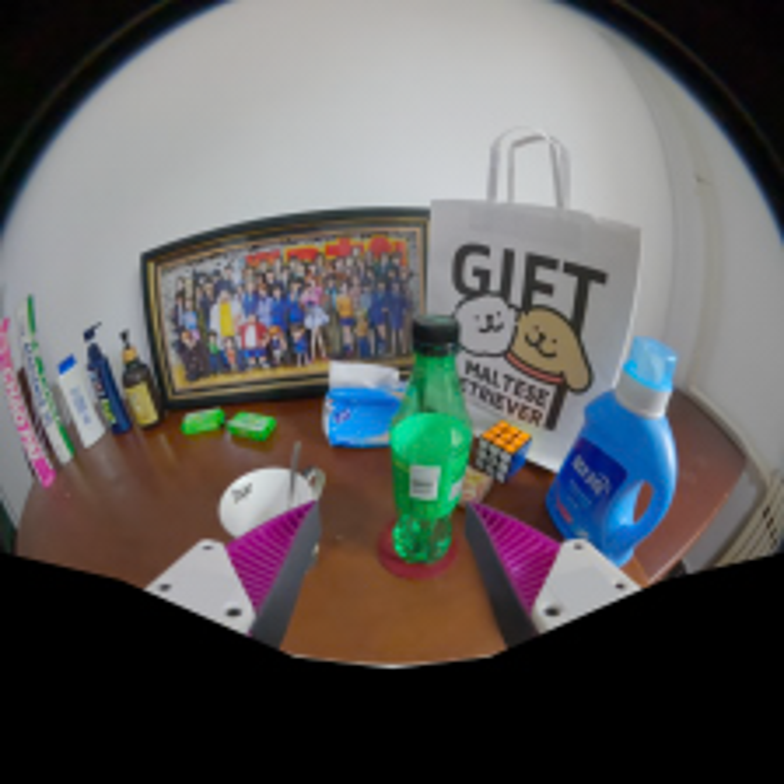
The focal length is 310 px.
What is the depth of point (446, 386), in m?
0.193
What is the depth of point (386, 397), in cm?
44.0
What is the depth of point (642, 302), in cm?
71.6
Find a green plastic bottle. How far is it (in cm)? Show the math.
Location: (432, 435)
Edge pixels: (390, 439), (470, 439)
Span in pixels = 470 - 390 = 80 px
Real span ≈ 5.6 cm
Distance = focal length * real span / span in pixels = 310 * 5.6 / 80 = 21.7 cm
